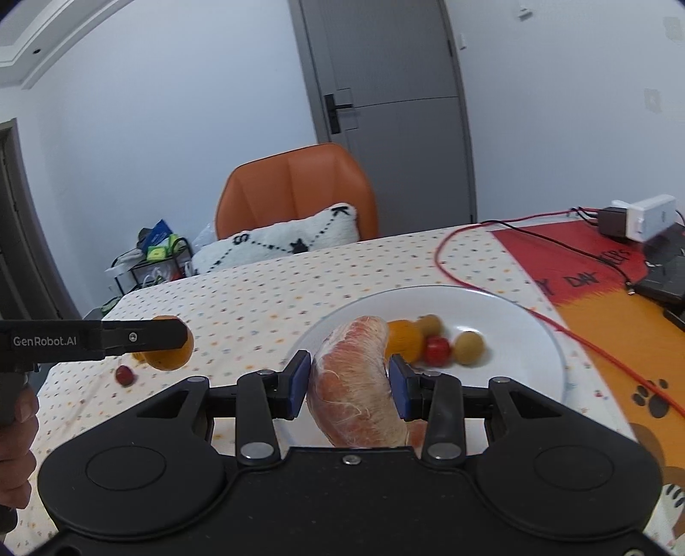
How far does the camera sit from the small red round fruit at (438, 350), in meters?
0.24

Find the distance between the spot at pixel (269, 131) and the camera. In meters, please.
1.66

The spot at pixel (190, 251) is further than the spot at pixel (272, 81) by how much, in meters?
0.44

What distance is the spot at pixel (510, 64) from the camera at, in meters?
0.94

